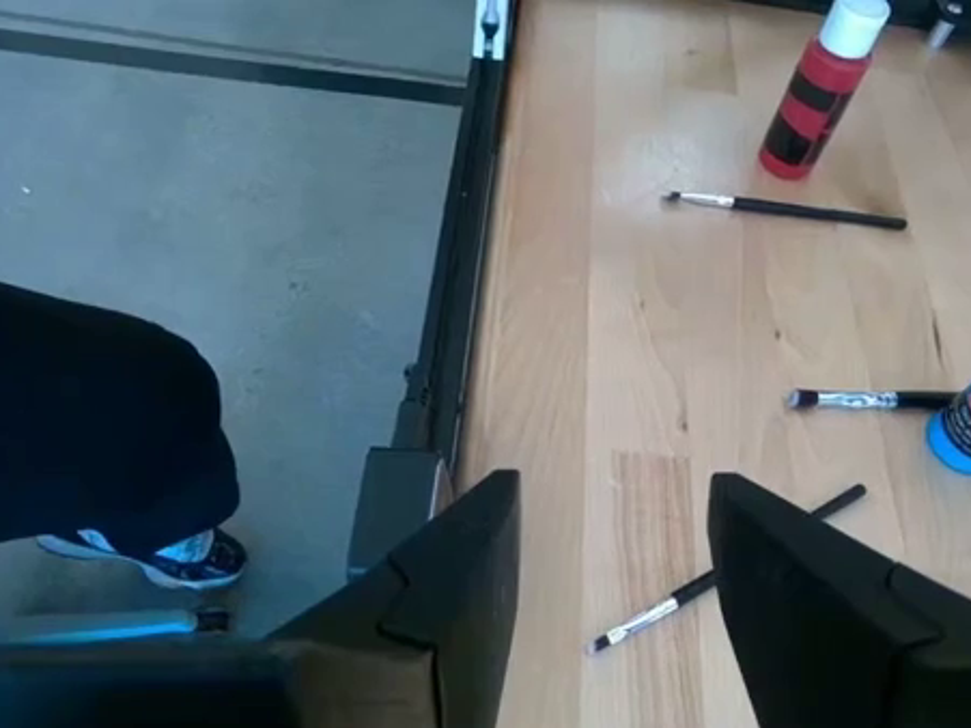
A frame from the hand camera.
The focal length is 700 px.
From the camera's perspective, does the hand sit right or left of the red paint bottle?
left
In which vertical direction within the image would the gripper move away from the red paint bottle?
down
